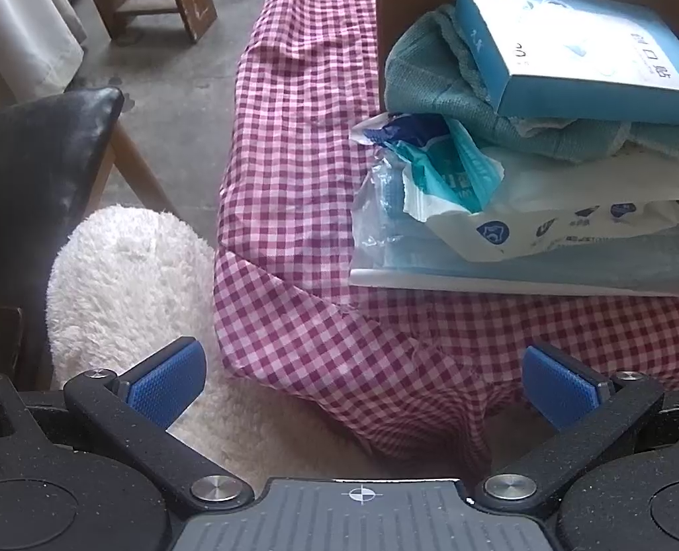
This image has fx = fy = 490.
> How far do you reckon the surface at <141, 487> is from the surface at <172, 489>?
0.5 centimeters
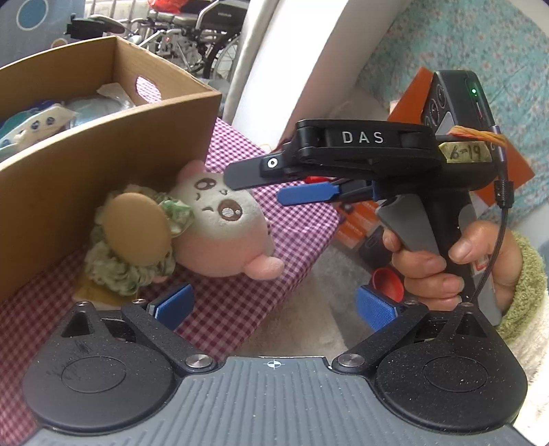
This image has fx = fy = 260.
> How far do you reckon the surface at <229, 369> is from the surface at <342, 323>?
83.7 centimeters
